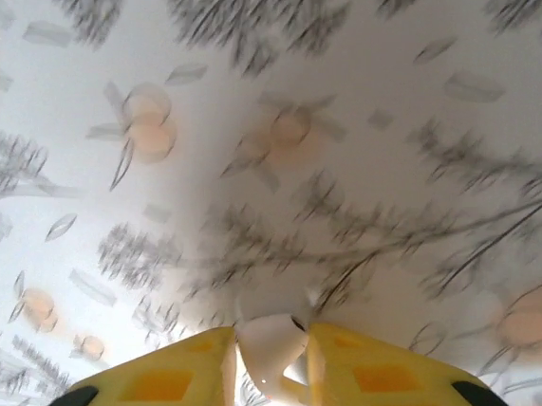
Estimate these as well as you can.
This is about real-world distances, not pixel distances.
Q: I'm wondering how far point x=450, y=381 is from point x=447, y=334.
A: 24 mm
Q: By how much does the camera's distance to point x=148, y=293 exceed its distance to point x=357, y=131?
A: 26 mm
Q: What's the length of the vector from point x=293, y=11 to point x=357, y=131?
A: 24 mm
Q: Let me know the depth of point x=293, y=11.
A: 65 mm
Q: Determine whether point x=450, y=381 or point x=447, y=334 is closer to the camera.
A: point x=450, y=381
Q: How far does the camera sit from point x=445, y=297?
A: 81 mm
Q: For this image, determine the depth of point x=220, y=343.
A: 80 mm
